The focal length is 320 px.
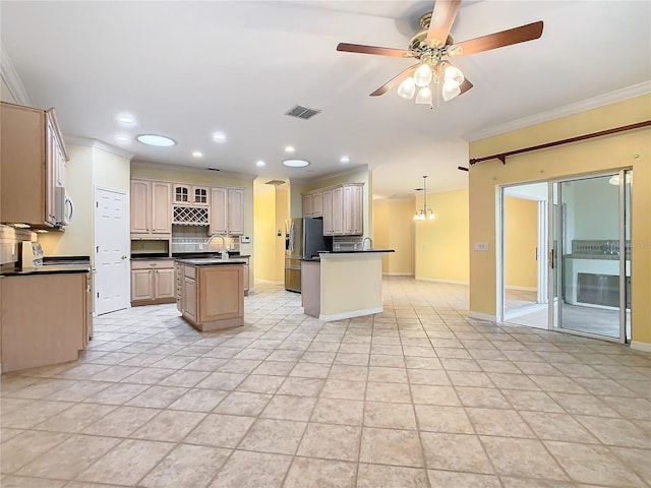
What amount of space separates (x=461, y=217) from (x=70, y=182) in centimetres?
898

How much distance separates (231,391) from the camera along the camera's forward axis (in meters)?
2.40

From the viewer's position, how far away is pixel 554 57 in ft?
9.09

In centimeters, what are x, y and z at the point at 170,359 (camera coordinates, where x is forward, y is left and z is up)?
(310, 150, -111)

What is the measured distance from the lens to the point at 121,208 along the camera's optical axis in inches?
217

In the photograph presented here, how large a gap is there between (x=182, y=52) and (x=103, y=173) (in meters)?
3.45

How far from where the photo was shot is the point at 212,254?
23.4 ft

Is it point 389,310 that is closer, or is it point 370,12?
point 370,12

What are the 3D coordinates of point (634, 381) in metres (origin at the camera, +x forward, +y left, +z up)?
(2.56, -2.46, -1.10)

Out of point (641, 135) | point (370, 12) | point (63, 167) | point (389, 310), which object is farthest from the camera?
point (389, 310)

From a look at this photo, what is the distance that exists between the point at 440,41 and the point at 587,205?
322 centimetres

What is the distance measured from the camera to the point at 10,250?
326 centimetres

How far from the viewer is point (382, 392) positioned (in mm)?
2389

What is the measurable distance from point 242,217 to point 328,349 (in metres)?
4.70

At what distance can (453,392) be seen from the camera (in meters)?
2.39

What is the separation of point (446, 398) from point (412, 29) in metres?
2.73

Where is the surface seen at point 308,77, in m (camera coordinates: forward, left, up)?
(3.10, 0.16, 1.61)

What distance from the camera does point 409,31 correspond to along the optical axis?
2.42m

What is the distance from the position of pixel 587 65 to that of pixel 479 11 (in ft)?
4.90

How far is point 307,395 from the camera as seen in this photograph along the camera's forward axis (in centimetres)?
234

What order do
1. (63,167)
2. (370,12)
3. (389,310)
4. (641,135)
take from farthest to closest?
1. (389,310)
2. (63,167)
3. (641,135)
4. (370,12)

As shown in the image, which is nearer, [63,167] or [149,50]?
[149,50]

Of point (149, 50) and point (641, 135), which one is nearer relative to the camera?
point (149, 50)
